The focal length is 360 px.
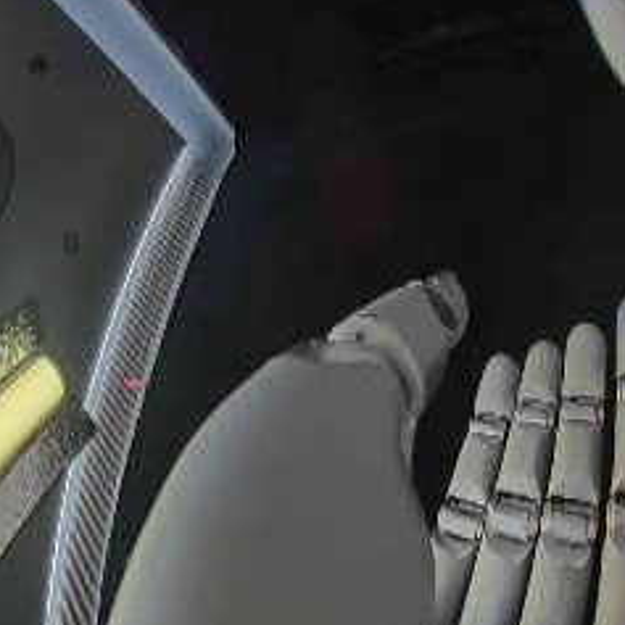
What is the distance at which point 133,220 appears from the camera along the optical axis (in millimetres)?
1738

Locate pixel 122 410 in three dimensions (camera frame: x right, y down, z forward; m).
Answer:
(-0.846, 0.295, 1.469)

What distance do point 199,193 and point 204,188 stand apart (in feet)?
0.151

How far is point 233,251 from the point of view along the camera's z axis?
61.22 inches

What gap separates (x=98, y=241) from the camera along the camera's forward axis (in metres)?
1.601

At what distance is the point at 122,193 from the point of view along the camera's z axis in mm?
1729

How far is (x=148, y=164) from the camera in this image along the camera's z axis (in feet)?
6.091

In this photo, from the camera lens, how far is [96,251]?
1.581m

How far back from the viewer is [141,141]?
1849 mm

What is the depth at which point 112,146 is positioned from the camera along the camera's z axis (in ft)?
5.677

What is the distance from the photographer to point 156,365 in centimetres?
158.0

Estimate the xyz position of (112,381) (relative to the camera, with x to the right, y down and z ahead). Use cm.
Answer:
(-89.1, 19.3, 147.7)

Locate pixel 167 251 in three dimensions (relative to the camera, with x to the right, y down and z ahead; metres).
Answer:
(-0.724, -0.266, 1.779)
